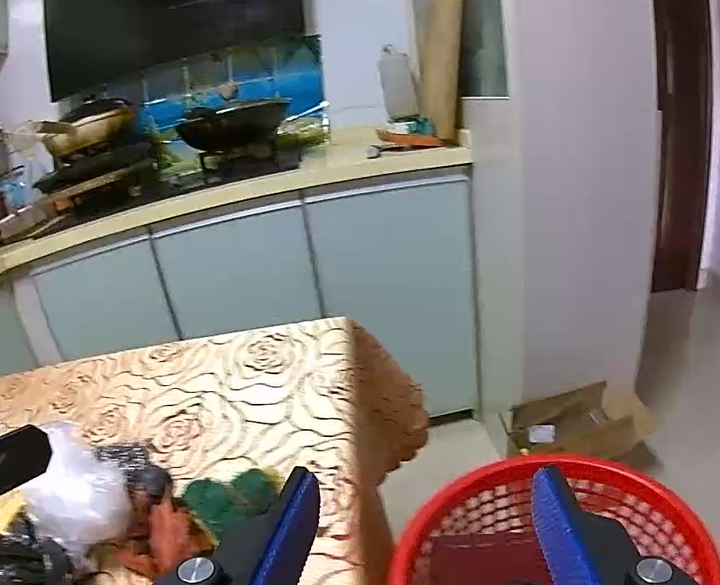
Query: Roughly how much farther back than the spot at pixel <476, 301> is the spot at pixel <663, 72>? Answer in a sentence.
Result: Measured from the camera, the spot at pixel <663, 72> sits behind the spot at pixel <476, 301> by 37.2 centimeters.
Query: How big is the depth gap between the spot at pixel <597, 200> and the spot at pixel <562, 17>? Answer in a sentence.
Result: Relative to the spot at pixel <562, 17>, the spot at pixel <597, 200> is further back by 13.8 centimeters.
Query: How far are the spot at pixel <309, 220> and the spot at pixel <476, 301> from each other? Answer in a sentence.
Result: The estimated distance from the spot at pixel <476, 301> to the spot at pixel <309, 220> is 46.2 centimeters.
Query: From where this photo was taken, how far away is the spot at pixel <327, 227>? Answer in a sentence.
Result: The image puts the spot at pixel <327, 227> at a depth of 108.9 centimeters.
